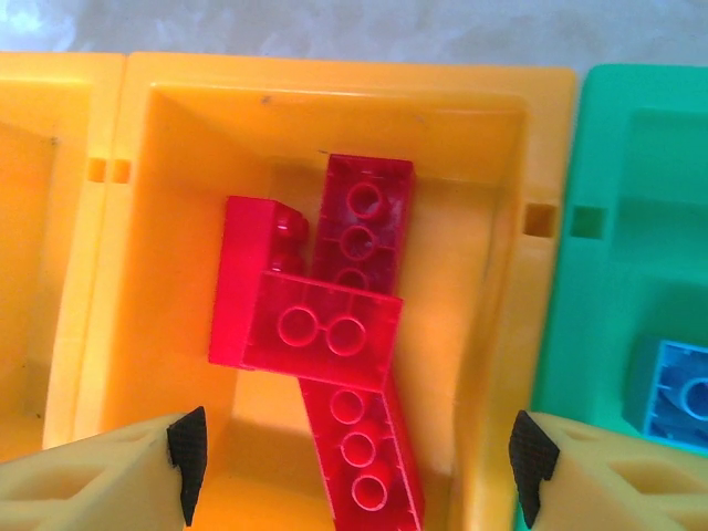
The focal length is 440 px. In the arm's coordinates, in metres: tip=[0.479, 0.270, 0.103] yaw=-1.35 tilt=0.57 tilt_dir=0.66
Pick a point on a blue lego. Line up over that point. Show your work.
Blue lego: at (675, 392)
Spot straight below the gripper: (411, 368)
Offset right in the image ~ 0.087 m
Offset up in the image ~ -0.002 m
Image right, in the arm's axes = (cos(yaw), sin(yaw)) = (cos(-1.35), sin(-1.35)) = (0.219, -0.976)
Image up, in the arm's axes = (-sin(yaw), cos(yaw)) = (0.976, 0.219)
Move = offset right * image right + offset up * image up = 0.087 * (0.219, -0.976) + (-0.002) * (0.976, 0.219) = (0.017, -0.085) m
New position = tip + move = (0.479, 0.270) + (0.017, -0.085) = (0.496, 0.185) m
Distance to move = sqrt(0.017**2 + (-0.085)**2) = 0.087 m
Lined up before the move (within 0.02 m)? 0.087 >= 0.02, so no
